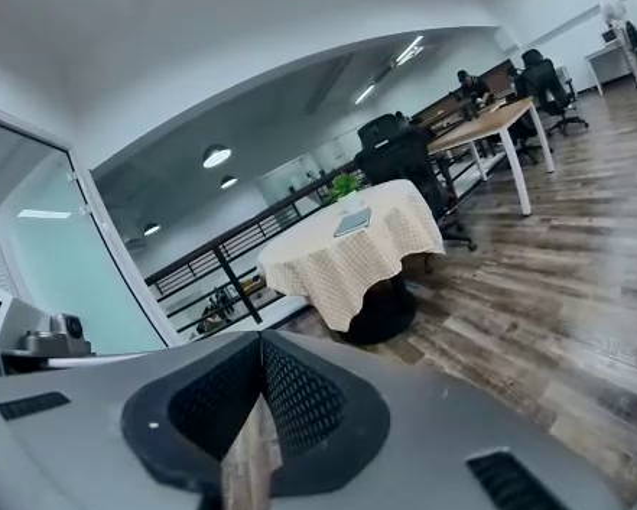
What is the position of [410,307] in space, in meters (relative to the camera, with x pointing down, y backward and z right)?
(0.328, -1.386, 0.583)

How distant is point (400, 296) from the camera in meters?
1.373

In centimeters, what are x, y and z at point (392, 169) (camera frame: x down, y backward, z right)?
(-60.2, -154.2, 55.9)

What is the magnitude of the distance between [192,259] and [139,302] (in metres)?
0.578

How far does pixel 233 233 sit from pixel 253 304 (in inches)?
33.57

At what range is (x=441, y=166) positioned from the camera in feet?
5.236

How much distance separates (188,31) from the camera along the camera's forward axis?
1173 millimetres

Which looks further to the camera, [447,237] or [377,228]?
[447,237]

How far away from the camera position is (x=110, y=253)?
1.225 meters

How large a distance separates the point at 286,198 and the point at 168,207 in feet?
15.575

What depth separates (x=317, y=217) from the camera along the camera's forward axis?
1.545 meters

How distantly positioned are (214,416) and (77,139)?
2.538 meters

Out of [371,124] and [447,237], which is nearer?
[371,124]

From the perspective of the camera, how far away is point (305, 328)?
182.1cm

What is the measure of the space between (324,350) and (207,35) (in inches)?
102.91

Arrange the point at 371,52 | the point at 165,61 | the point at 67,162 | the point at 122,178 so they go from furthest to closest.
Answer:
the point at 371,52
the point at 122,178
the point at 165,61
the point at 67,162

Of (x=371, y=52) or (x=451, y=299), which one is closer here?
(x=451, y=299)

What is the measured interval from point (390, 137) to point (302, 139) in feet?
16.211

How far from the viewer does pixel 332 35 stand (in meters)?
1.739

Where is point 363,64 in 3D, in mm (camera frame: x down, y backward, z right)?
(-4859, -4570, 1473)

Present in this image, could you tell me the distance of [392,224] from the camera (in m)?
0.906

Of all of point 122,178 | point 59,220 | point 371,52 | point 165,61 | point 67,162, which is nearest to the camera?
point 59,220

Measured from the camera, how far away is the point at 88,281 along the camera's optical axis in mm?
936
